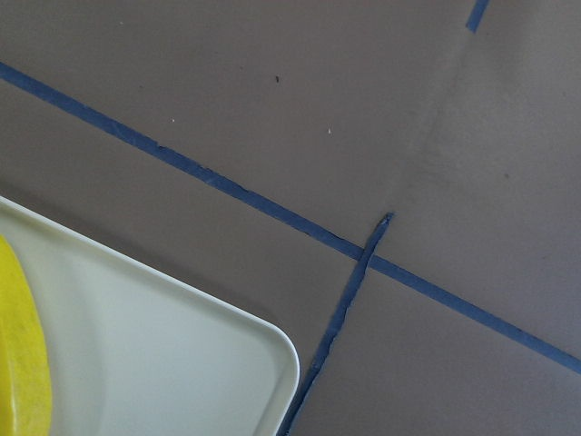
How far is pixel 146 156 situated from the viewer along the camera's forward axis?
0.288m

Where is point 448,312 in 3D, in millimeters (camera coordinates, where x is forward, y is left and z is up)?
(318, -119, -69)

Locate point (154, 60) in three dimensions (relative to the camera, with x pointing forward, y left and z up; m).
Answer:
(0.295, 0.095, 0.112)

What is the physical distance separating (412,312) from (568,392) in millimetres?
146

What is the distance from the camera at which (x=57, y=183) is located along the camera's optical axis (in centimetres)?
27.6

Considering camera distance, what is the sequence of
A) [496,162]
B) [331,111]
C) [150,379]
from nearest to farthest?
[150,379]
[331,111]
[496,162]

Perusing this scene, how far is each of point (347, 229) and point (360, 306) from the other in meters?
0.057

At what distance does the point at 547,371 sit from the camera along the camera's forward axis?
1.078ft

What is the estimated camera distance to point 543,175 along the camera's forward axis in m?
0.343

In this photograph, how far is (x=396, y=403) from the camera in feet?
0.997

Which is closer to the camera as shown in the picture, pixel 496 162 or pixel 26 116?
pixel 26 116

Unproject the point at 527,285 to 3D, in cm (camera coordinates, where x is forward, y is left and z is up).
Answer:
(33.2, -18.7, -5.1)

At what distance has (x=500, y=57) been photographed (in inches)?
13.61

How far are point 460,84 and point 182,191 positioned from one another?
0.233 m

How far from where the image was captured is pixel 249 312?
0.953ft

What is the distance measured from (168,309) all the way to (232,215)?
2.98 inches

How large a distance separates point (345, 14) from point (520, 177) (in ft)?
0.623

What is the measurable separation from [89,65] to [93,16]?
0.036 m

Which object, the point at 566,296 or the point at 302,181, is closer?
the point at 302,181

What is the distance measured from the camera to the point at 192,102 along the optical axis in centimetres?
29.7

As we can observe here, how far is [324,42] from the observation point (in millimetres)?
319

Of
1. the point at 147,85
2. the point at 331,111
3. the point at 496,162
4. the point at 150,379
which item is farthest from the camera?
the point at 496,162

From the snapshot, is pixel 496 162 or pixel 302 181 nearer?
pixel 302 181
